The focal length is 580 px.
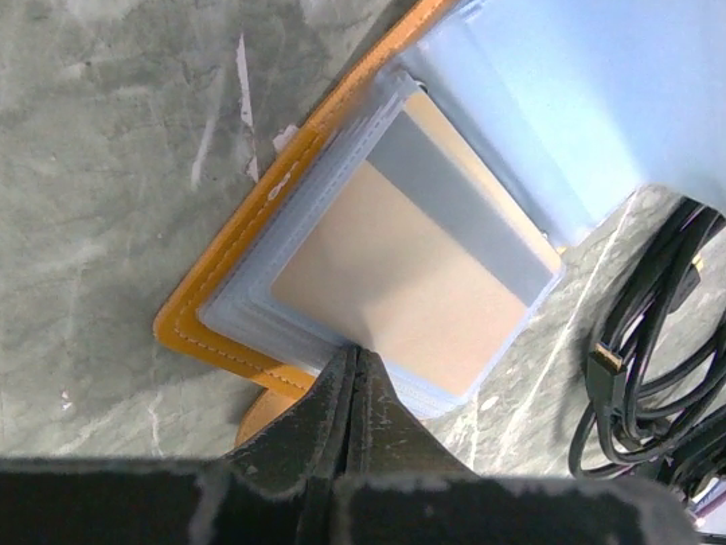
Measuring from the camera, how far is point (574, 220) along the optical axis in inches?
6.66

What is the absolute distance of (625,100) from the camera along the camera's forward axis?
0.142 metres

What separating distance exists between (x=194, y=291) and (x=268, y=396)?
0.042 meters

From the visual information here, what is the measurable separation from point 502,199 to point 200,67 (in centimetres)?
7.9

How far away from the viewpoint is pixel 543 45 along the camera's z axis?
13.0 cm

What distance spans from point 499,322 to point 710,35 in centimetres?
8.8

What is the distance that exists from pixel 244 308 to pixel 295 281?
12 millimetres

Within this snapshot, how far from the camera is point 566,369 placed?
24.5 centimetres

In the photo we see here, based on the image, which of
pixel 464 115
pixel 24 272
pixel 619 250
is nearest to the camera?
pixel 24 272

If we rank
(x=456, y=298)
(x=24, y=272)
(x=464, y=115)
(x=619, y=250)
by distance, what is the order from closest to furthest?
(x=24, y=272), (x=464, y=115), (x=456, y=298), (x=619, y=250)

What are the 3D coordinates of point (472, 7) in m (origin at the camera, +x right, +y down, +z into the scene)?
(0.023, -0.054, 0.119)

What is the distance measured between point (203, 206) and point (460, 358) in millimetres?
86

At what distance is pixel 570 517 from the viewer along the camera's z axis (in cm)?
3.1

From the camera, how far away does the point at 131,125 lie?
0.108 meters

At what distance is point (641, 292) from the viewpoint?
0.737 feet

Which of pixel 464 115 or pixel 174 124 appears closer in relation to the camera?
pixel 174 124

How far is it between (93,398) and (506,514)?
0.401 feet

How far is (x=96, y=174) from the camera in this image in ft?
0.359

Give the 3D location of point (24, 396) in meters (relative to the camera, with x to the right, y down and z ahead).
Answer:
(-0.071, 0.026, 0.123)

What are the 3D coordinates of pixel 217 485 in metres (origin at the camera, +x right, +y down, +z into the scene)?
(-0.009, 0.013, 0.035)

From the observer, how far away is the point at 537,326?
0.215 m

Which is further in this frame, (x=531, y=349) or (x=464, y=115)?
(x=531, y=349)

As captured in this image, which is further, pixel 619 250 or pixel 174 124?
pixel 619 250
